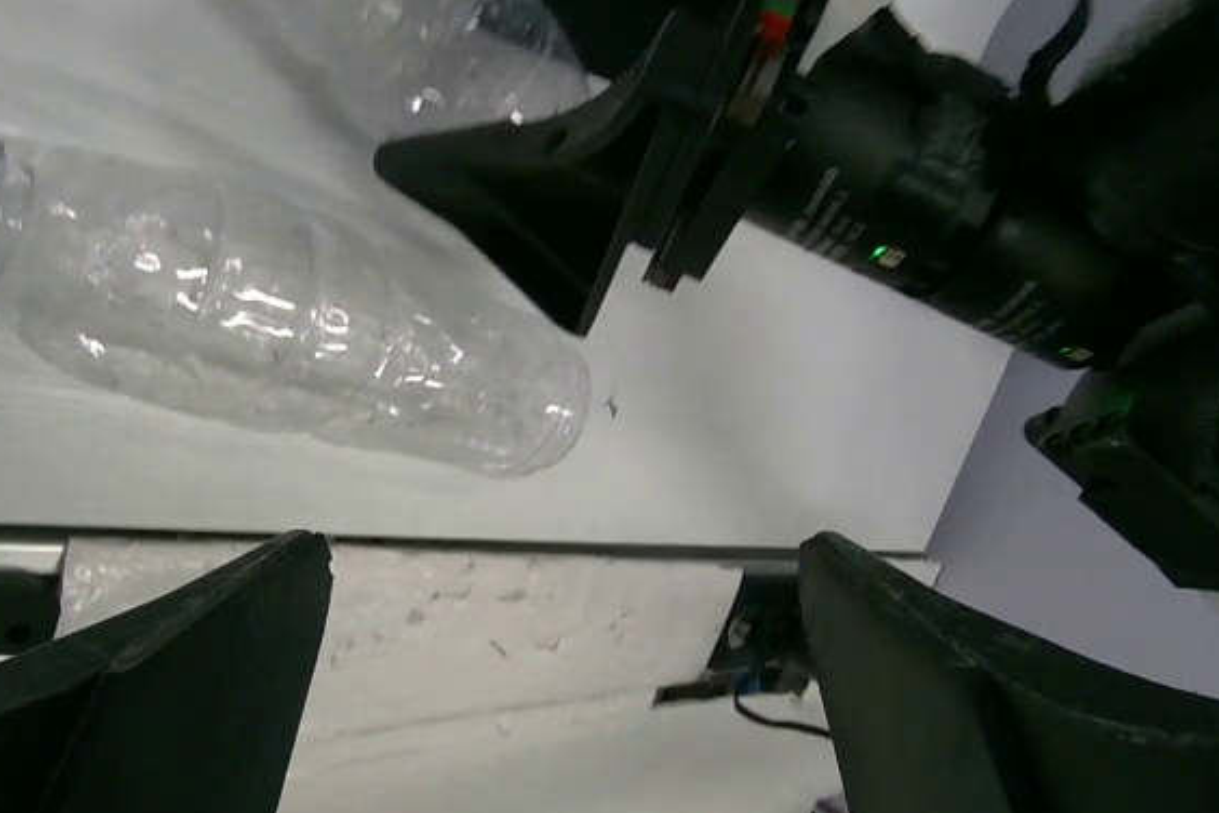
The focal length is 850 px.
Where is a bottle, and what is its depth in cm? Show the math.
Pixel: (186, 290)
Opposite edges: (202, 414), (262, 195)
Span in the image = √((262 - 202)² + (414 - 195)²) = 227 px
True span ≈ 7.0 cm
Distance = focal length × true span / span in the image = 850 × 7.0 / 227 = 26.2 cm
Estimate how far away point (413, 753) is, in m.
0.42
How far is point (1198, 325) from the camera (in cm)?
20.1
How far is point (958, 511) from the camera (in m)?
0.85
